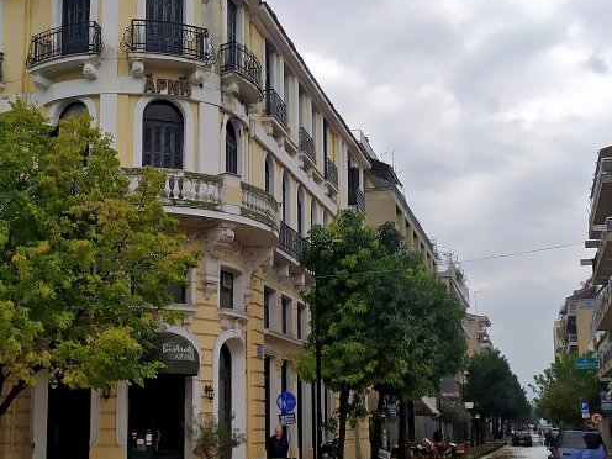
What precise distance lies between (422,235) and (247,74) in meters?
42.8

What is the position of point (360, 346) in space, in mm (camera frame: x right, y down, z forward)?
(1627, 3470, 25909)

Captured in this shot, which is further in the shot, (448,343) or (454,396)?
(454,396)

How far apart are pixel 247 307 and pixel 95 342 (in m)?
8.09

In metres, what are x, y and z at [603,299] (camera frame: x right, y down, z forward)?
(15.94, 3.78, 47.94)

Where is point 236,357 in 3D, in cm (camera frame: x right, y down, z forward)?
(-206, 377, 2547)

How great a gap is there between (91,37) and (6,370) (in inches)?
381

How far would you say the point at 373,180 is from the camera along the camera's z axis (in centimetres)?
5309

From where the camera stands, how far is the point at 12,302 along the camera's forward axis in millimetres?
17124

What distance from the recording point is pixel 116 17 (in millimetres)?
23797

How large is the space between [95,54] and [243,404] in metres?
10.7

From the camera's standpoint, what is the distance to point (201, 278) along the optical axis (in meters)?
23.8

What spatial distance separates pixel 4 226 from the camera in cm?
1805

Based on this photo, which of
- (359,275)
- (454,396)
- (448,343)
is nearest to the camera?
(359,275)

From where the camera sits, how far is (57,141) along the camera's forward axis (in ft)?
64.1

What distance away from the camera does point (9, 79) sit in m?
24.9

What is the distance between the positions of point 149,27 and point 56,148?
19.7 ft

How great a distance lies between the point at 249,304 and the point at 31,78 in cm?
913

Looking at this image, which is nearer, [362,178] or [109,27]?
[109,27]

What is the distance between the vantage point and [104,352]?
59.3 feet

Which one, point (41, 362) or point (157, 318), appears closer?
point (41, 362)

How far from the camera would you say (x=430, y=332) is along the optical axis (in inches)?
1248

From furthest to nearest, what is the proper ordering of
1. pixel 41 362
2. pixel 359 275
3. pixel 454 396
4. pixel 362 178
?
pixel 454 396, pixel 362 178, pixel 359 275, pixel 41 362
